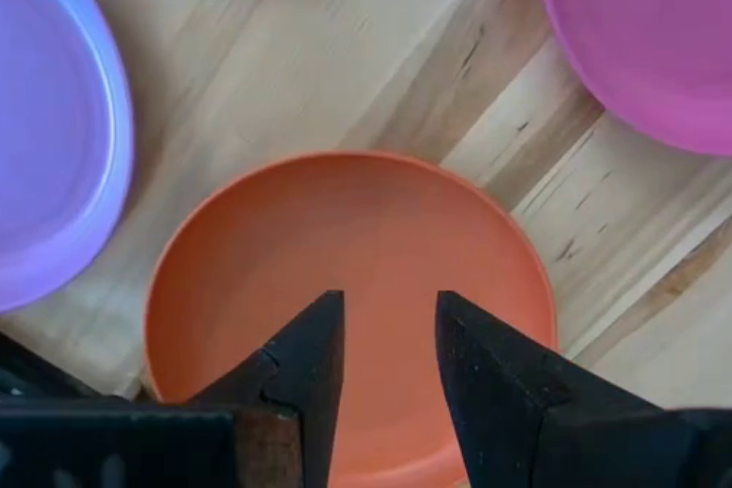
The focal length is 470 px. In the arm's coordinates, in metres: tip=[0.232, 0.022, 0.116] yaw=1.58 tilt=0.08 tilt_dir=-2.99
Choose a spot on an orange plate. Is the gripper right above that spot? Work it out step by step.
Orange plate: pixel (350, 278)
Going straight down, the gripper lands at: (378, 203)
Gap right in the image ≈ -0.013 m
Gap up in the image ≈ -0.042 m
Image right, in the arm's axes = (cos(yaw), sin(yaw)) = (cos(1.58), sin(1.58)) = (-0.009, 1.000)
Image up, in the arm's axes = (-sin(yaw), cos(yaw)) = (-1.000, -0.009)
Move = gap right × image right + gap up × image up = -0.013 × (-0.009, 1.000) + (-0.042) × (-1.000, -0.009) = (0.042, -0.013) m
New position = tip + move = (0.232, 0.022) + (0.042, -0.013) = (0.274, 0.009) m
Distance to move = √(0.042² + (-0.013)²) = 0.044 m
Lined up (within 0.02 m)? 0.044 ≥ 0.02, so no
